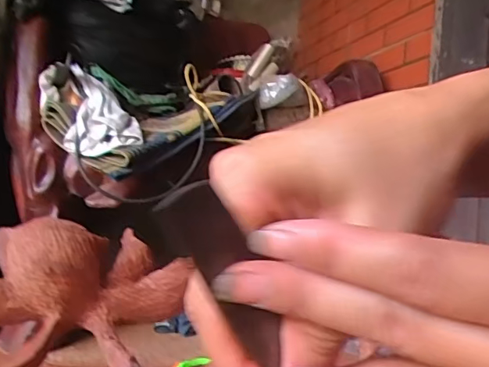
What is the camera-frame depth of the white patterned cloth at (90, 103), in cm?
98.5
